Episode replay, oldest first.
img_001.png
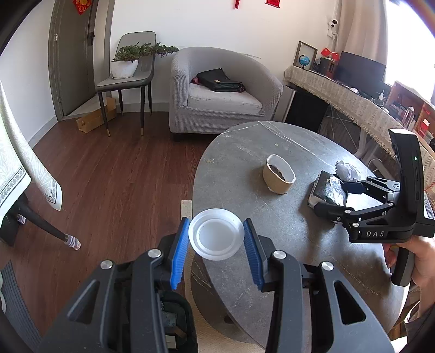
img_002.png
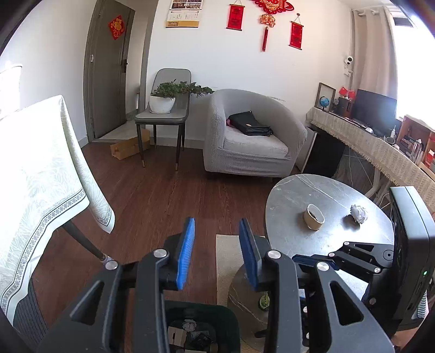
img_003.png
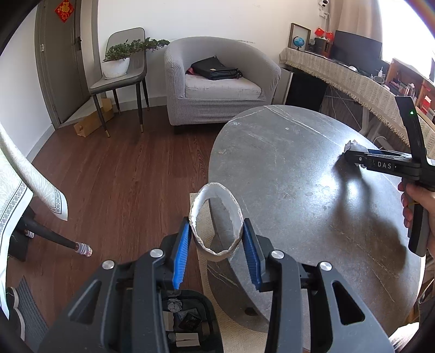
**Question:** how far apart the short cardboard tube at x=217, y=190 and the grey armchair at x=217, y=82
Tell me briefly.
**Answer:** About 100.9 cm apart.

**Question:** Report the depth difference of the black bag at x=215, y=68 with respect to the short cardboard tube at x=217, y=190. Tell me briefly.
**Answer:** It's 85.7 cm deeper.

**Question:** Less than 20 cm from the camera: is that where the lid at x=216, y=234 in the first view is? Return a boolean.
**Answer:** True

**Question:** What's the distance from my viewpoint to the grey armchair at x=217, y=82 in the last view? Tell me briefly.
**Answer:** Roughly 92.3 cm.

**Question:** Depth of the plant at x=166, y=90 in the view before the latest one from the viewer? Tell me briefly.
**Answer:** Around 104.6 cm.

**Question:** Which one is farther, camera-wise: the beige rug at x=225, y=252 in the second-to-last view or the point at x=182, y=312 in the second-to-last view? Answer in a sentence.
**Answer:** The beige rug at x=225, y=252 in the second-to-last view, it's more distant.

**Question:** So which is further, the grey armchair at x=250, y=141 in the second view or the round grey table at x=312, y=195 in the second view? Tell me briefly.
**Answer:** That's the grey armchair.

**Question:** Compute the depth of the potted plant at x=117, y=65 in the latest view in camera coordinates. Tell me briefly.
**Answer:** Its depth is about 79.6 cm.

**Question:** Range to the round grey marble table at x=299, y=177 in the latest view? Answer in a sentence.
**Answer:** The camera is 18.3 cm from the round grey marble table at x=299, y=177 in the latest view.

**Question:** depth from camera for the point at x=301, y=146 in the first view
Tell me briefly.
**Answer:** Looks like 30.4 cm.

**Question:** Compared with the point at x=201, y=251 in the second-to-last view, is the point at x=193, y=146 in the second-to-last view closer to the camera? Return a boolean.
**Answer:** False

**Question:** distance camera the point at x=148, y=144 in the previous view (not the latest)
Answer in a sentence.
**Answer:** The point at x=148, y=144 in the previous view (not the latest) sits about 161.5 cm away.

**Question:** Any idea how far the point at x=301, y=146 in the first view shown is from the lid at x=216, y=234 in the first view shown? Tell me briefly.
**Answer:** That's roughly 27.6 cm.

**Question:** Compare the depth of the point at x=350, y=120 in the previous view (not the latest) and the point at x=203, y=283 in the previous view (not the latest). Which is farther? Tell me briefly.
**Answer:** The point at x=350, y=120 in the previous view (not the latest).

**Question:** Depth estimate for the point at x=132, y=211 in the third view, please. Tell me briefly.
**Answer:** 70.2 cm.

